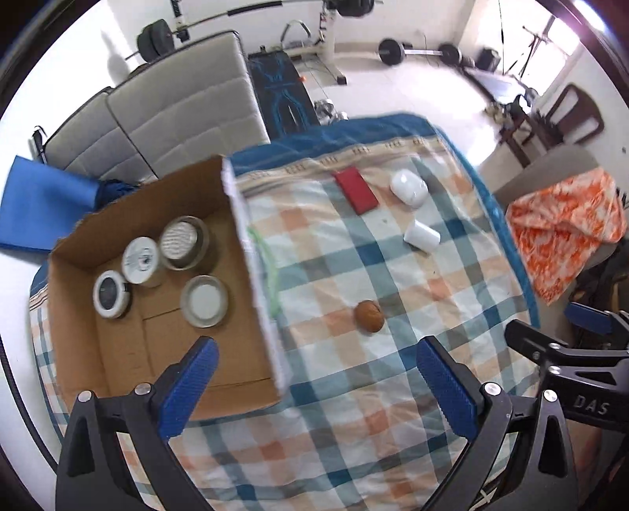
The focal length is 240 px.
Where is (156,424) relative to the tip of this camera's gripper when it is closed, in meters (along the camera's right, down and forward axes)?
(-0.051, 0.016, -0.077)

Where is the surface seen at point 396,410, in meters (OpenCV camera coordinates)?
(0.105, 0.183, 0.256)

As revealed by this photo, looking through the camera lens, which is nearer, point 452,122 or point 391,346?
point 391,346

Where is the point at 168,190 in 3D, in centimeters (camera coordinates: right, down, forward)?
(-17.2, -9.0, 23.8)

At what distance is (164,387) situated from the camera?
68 millimetres

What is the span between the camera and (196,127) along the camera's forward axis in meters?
0.557

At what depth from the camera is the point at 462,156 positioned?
322 millimetres

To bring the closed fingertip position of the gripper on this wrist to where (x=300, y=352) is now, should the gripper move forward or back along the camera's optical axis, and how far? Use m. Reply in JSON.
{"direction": "forward", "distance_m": 0.147}

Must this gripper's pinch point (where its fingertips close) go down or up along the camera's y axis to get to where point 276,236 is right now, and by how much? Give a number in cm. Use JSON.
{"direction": "up", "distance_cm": 7.4}

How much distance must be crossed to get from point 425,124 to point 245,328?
0.429 meters

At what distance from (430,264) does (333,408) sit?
0.738ft

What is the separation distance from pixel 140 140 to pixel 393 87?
5.677ft

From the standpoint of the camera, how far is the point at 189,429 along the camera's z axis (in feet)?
0.805

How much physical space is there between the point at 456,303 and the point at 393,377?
0.130 m

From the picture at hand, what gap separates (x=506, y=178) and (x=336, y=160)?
1653 millimetres

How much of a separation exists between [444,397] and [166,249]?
0.292m

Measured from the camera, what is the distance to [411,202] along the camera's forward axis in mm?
308

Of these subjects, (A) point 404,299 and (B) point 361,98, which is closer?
(A) point 404,299

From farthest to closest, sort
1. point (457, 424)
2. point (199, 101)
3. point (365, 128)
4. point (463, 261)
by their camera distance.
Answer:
point (199, 101)
point (365, 128)
point (463, 261)
point (457, 424)

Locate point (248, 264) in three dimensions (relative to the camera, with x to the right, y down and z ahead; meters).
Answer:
(-0.054, -0.002, 0.194)

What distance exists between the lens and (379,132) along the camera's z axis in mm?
329

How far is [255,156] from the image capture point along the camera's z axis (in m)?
0.334

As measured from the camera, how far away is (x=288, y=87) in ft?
3.700

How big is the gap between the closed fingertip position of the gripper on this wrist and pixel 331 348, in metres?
0.162

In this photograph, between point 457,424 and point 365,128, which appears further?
point 365,128

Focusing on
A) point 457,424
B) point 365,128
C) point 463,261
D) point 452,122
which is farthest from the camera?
point 452,122

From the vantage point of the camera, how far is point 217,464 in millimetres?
232
